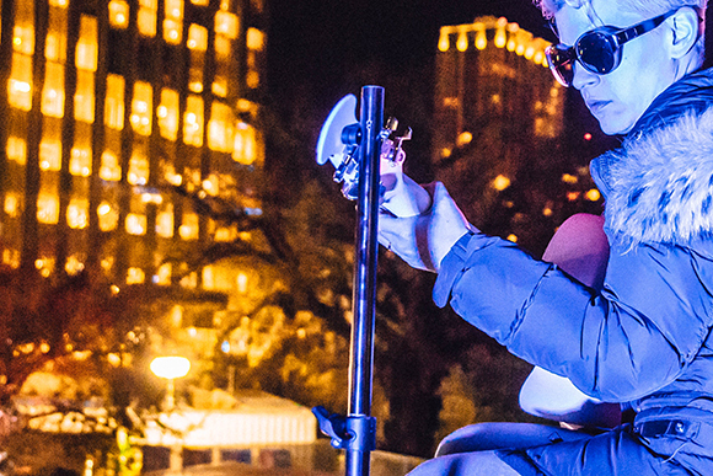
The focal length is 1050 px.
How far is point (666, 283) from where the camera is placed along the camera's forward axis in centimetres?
126

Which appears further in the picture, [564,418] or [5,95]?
[5,95]

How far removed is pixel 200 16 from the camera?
71.8 metres

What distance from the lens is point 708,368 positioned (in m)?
1.34

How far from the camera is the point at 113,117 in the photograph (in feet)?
221

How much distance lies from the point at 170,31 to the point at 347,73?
5091cm

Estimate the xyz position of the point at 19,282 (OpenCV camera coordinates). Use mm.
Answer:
(-7481, 1034, 24581)

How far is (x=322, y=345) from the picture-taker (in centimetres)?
2339

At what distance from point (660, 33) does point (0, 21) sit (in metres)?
64.6

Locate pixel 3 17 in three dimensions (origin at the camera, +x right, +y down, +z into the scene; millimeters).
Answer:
(-19469, -12173, 62109)

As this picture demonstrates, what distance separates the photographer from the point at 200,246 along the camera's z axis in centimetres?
2206

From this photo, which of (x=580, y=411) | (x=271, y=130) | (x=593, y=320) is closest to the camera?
(x=593, y=320)

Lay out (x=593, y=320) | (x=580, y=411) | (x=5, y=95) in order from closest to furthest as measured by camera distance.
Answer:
(x=593, y=320) < (x=580, y=411) < (x=5, y=95)

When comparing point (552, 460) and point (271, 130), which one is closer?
point (552, 460)

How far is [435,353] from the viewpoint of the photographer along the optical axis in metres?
20.0

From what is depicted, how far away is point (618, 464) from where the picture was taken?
1.31m

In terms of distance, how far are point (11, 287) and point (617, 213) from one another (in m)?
24.3

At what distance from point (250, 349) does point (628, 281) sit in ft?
74.1

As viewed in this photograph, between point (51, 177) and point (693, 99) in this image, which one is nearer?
point (693, 99)

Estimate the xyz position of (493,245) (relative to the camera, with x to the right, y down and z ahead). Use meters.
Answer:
(0.18, 0.01, 1.35)

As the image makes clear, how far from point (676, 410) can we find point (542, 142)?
1937cm

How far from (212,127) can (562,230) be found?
72336mm

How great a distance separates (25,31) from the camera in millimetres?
63410
